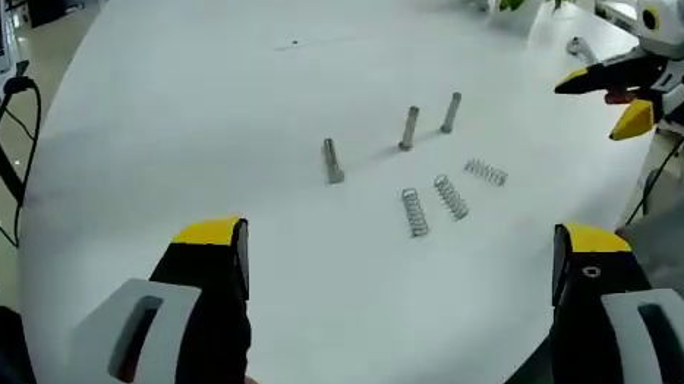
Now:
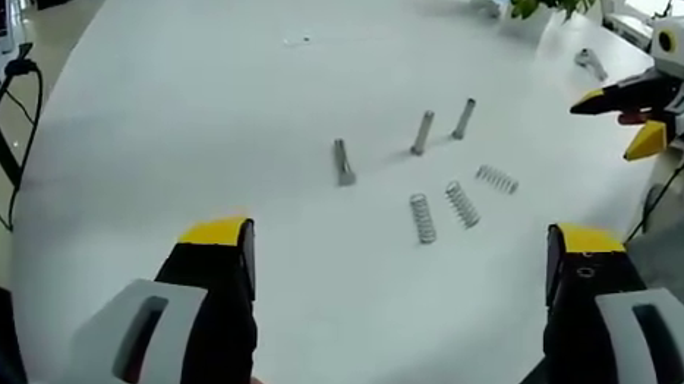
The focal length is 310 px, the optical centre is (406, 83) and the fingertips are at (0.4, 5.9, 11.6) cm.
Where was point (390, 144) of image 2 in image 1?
[378, 141]
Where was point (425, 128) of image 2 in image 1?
[411, 123]
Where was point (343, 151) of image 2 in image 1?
[332, 150]
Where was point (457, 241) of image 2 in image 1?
[448, 233]
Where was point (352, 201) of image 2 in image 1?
[343, 199]
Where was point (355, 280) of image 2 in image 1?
[347, 276]
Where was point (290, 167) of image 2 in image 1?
[282, 169]
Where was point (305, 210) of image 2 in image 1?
[297, 210]
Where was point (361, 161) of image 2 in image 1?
[350, 159]
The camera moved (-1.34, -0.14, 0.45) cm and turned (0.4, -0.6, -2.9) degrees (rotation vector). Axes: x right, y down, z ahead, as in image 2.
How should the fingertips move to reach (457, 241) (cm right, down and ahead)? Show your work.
Same point in image 1: (448, 233)
Lens distortion: too large to triangulate
Estimated depth ~ 26.9 cm
Right of the camera ~ 4.9 cm
Down from the camera ~ 15.1 cm
From the fingertips = (right, down, depth) - fingertips = (4.9, 15.1, 26.9) - (0.4, 5.9, 11.6) = (4.5, 9.2, 15.3) cm
Between the fingers? no
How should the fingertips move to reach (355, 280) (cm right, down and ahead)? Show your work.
Same point in image 1: (347, 276)
Lens distortion: too large to triangulate
Estimated depth ~ 21.3 cm
Right of the camera ~ -4.2 cm
Down from the camera ~ 16.0 cm
From the fingertips = (right, down, depth) - fingertips = (-4.2, 16.0, 21.3) - (0.4, 5.9, 11.6) = (-4.6, 10.1, 9.7) cm
Between the fingers? no
